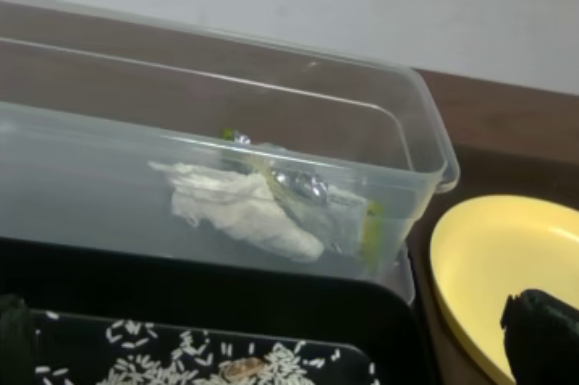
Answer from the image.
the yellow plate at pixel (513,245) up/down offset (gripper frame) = Down 15.8 cm
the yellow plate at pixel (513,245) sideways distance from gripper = Right 17.2 cm
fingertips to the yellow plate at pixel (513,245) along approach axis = 22.5 cm
